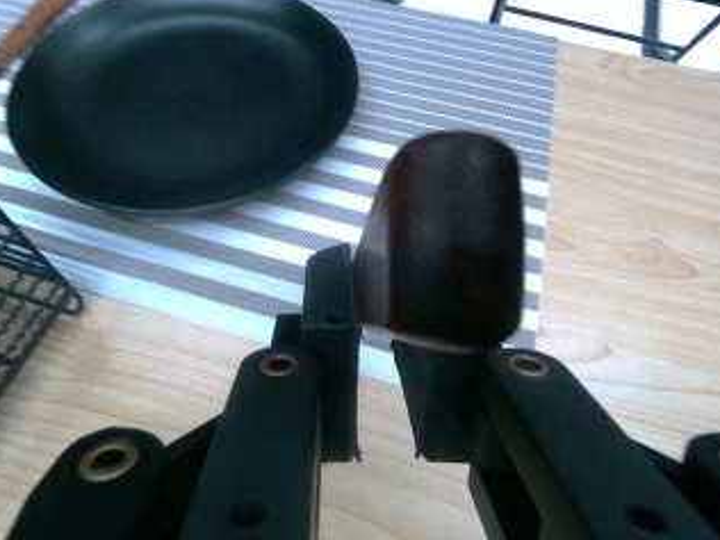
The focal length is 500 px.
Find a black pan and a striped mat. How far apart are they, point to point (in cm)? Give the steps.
Black pan: at (178, 96), depth ≈ 32.3 cm
Striped mat: at (479, 96), depth ≈ 33.9 cm
Offset in the image plane ≈ 20.2 cm
Depth offset = 33.9 - 32.3 = 1.6 cm
Distance = sqrt(offset in the image plane^2 + depth offset^2) = sqrt(20.2^2 + 1.6^2) = 20.3 cm
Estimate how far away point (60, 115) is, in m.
0.305
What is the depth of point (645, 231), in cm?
28.6
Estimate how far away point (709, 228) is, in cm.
28.8
